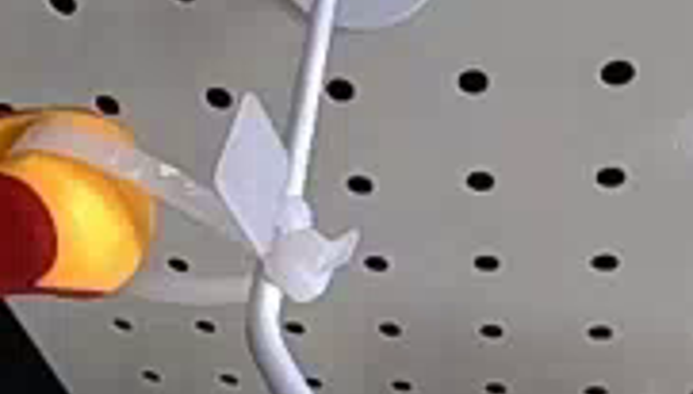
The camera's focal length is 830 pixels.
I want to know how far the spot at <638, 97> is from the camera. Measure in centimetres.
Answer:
Estimated at 18.1 centimetres.
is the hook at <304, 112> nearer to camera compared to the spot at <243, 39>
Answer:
yes
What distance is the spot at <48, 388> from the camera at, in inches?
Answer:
14.0 inches from the camera.
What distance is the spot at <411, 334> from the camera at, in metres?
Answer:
Its depth is about 0.248 metres.
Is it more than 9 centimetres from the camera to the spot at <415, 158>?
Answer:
yes
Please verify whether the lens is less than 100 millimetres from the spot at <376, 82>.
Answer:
no
